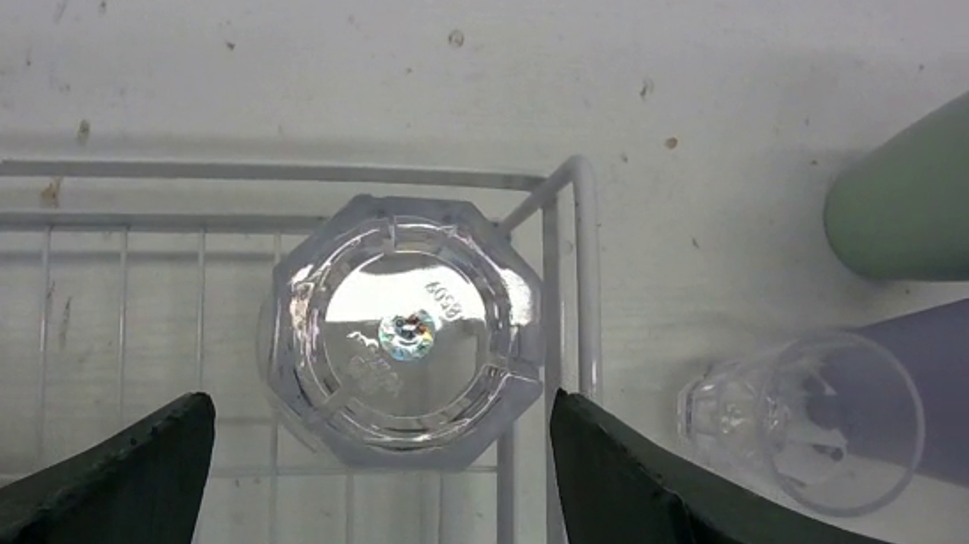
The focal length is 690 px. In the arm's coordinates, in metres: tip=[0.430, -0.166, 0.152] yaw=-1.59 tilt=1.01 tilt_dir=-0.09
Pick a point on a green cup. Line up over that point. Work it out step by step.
Green cup: at (895, 212)
Going straight down, the gripper lands at: (374, 445)
Gap right in the picture ~ 0.211 m
Gap up in the picture ~ 0.091 m
Picture right, in the arm's axes = (cos(yaw), sin(yaw)) = (cos(-1.59), sin(-1.59)) = (-0.019, -1.000)
Picture up, in the arm's axes = (-sin(yaw), cos(yaw)) = (1.000, -0.019)
Move = gap right * picture right + gap up * picture up = 0.211 * (-0.019, -1.000) + 0.091 * (1.000, -0.019) = (0.087, -0.213) m
New position = tip + move = (0.430, -0.166) + (0.087, -0.213) = (0.517, -0.379) m
Length of the move = sqrt(0.087**2 + (-0.213)**2) = 0.230 m
Already lined up (within 0.02 m)? 0.230 >= 0.02, so no
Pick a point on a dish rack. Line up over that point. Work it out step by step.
Dish rack: at (32, 301)
Going straight down, the gripper lands at: (374, 445)
Gap right in the picture ~ -0.127 m
Gap up in the picture ~ 0.057 m
Picture right, in the arm's axes = (cos(yaw), sin(yaw)) = (cos(-1.59), sin(-1.59)) = (-0.019, -1.000)
Picture up, in the arm's axes = (-sin(yaw), cos(yaw)) = (1.000, -0.019)
Move = gap right * picture right + gap up * picture up = -0.127 * (-0.019, -1.000) + 0.057 * (1.000, -0.019) = (0.059, 0.126) m
New position = tip + move = (0.430, -0.166) + (0.059, 0.126) = (0.489, -0.040) m
Length of the move = sqrt(0.059**2 + 0.126**2) = 0.139 m
Already lined up (within 0.02 m)? 0.139 >= 0.02, so no
